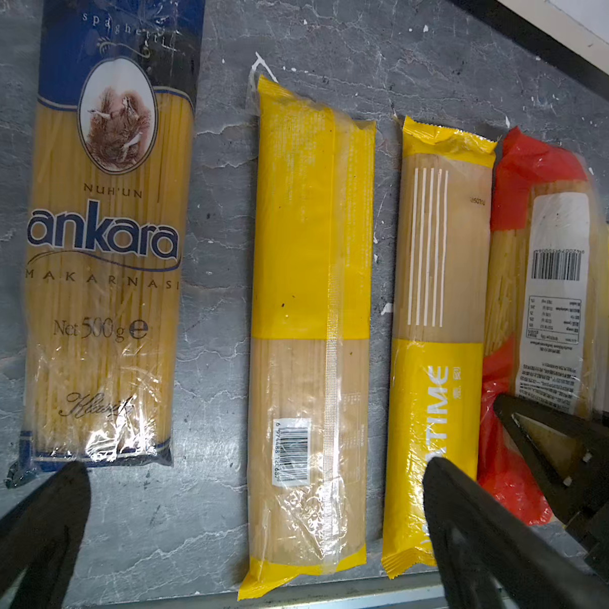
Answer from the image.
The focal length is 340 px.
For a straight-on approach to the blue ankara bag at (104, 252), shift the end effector eight centimetres to the left and three centimetres up.
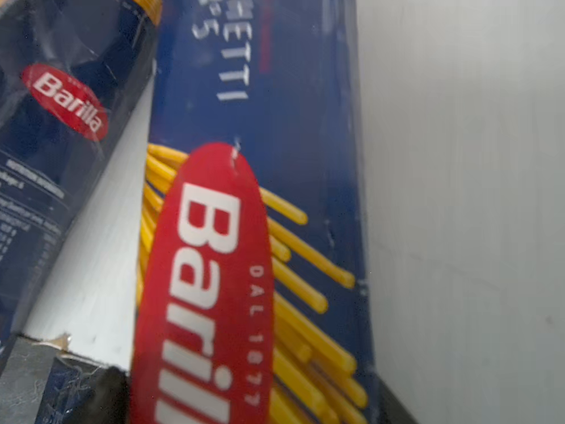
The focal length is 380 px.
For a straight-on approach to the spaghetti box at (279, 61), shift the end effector one centimetre to the right and seven centimetres up.
